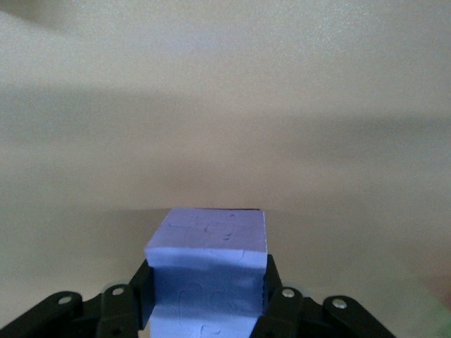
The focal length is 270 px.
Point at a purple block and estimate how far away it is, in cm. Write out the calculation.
Pixel: (206, 253)
Edge pixels: (154, 273), (264, 273)
Span in pixels = 264 − 154 = 110 px
Actual span ≈ 5.3 cm
Depth = focal length × actual span ÷ span in pixels = 270 × 5.3 ÷ 110 = 13.0 cm
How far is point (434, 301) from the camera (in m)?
0.219
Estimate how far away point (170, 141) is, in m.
0.168
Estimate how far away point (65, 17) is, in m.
0.142
